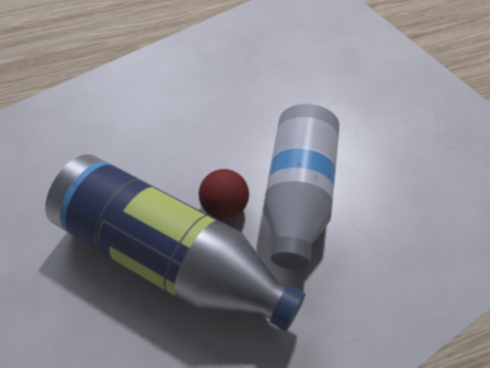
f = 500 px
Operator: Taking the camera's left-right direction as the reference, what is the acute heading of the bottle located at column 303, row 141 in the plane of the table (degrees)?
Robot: 80
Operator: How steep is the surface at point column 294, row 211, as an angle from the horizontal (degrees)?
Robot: 29
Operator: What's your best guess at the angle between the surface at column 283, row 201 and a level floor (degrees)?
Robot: 39
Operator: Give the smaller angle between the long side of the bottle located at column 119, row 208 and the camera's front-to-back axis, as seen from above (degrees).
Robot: 58
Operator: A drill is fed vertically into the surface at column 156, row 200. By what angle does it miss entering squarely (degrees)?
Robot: 26
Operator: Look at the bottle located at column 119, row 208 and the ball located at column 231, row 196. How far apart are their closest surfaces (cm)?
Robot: 1.0
